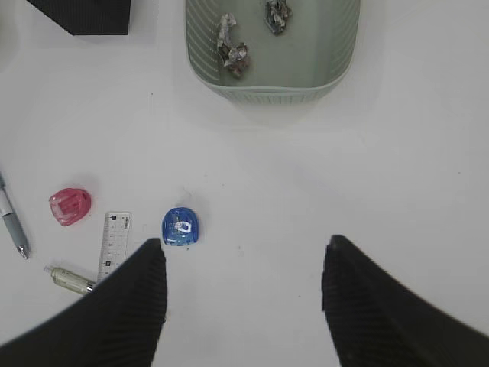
The gap from the gripper tips to the ruler is around 338 millimetres.
The gripper's vertical error to the green basket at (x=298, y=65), expressed in its own frame, is 6 millimetres up.
In the pointing direction, the distance still to close between the jaws and the green basket is 324 millimetres.
From the hand's current position, the green basket is to the right.
